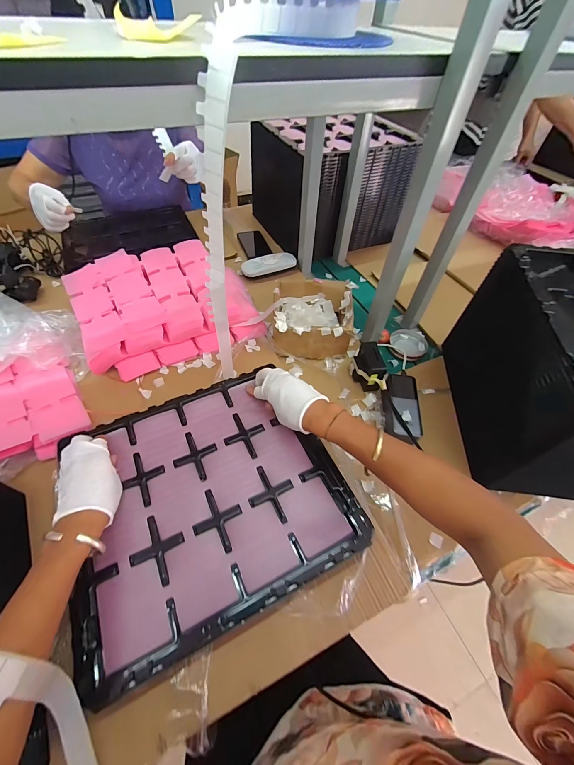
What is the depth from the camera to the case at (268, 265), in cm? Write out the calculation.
Opposite edges: (240, 271), (296, 259)
True size across the view ≈ 16.0 cm
Size in the image = √((296 − 240)² + (271 − 259)²) = 57 px
Focal length ≈ 310 px
Distance from the camera = focal length × true size ÷ size in the image = 310 × 16.0 ÷ 57 = 87.0 cm
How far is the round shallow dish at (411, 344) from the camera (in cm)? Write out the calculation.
Opposite edges: (389, 344), (428, 344)
True size across the view ≈ 9.0 cm
Size in the image = 428 − 389 = 39 px
Distance from the camera = focal length × true size ÷ size in the image = 310 × 9.0 ÷ 39 = 71.5 cm
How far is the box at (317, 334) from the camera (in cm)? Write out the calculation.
Opposite edges: (273, 319), (354, 319)
True size across the view ≈ 18.0 cm
Size in the image = 354 − 273 = 81 px
Distance from the camera = focal length × true size ÷ size in the image = 310 × 18.0 ÷ 81 = 68.9 cm
